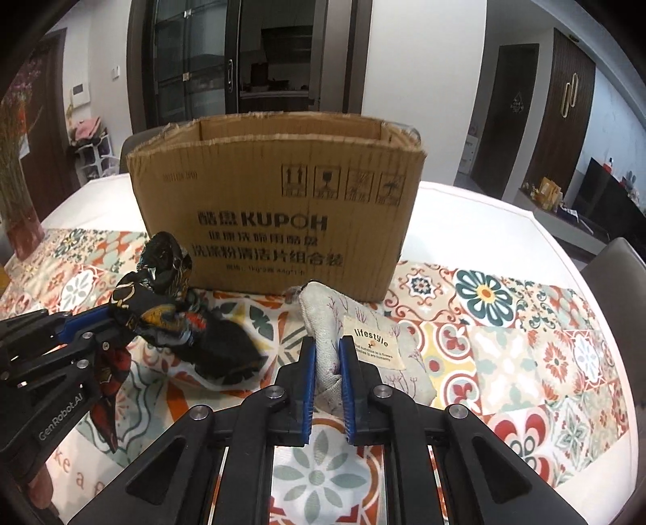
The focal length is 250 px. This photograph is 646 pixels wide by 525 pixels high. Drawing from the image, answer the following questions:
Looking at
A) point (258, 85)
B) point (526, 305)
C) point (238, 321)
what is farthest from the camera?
point (258, 85)

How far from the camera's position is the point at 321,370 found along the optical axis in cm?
11.2

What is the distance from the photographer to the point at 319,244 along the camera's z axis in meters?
0.19

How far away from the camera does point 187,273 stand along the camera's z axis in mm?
170

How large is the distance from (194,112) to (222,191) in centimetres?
167.0

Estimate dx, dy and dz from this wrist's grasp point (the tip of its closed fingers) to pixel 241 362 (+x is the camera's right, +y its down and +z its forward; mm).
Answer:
(-63, 25, 37)

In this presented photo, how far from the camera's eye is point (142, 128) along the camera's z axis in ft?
3.83

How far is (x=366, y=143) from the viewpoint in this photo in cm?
13.5

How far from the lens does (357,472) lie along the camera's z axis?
0.436 ft

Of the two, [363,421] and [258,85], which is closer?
[363,421]

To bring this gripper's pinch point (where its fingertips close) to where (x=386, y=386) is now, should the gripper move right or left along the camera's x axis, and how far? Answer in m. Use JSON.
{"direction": "right", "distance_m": 0.020}

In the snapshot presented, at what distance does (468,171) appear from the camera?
2876 mm

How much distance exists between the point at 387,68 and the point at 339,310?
130.1 centimetres

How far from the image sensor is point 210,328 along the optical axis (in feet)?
0.53

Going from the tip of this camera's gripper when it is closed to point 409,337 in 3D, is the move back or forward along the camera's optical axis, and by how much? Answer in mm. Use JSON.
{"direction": "forward", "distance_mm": 32}

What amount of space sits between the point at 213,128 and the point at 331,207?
0.689 feet

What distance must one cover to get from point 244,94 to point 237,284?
344.7 cm

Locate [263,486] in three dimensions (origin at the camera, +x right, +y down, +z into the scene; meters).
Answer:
(-0.015, 0.050, 0.043)

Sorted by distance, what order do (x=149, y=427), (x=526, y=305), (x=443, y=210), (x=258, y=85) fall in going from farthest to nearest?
(x=258, y=85) > (x=443, y=210) > (x=526, y=305) > (x=149, y=427)

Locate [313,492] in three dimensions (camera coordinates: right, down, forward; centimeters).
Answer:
(-0.9, 14.4, 12.1)

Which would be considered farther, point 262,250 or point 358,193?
point 262,250

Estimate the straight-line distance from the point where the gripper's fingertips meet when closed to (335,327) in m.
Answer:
0.01

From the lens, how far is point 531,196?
5.275 feet

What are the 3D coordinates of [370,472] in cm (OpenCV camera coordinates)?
(3.0, 13.5, 13.3)

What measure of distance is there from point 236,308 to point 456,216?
0.39 meters

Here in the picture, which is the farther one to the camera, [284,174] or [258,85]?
[258,85]

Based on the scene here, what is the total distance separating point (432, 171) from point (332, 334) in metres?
1.40
